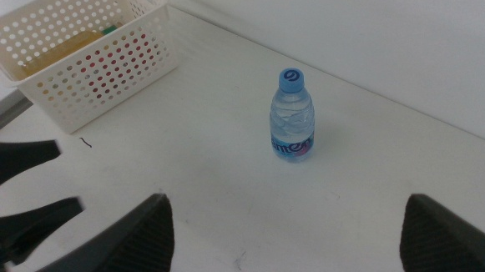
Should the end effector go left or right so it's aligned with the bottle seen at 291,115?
Looks like right.
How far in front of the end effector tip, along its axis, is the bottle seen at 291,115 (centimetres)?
About 37.2 centimetres along the axis.
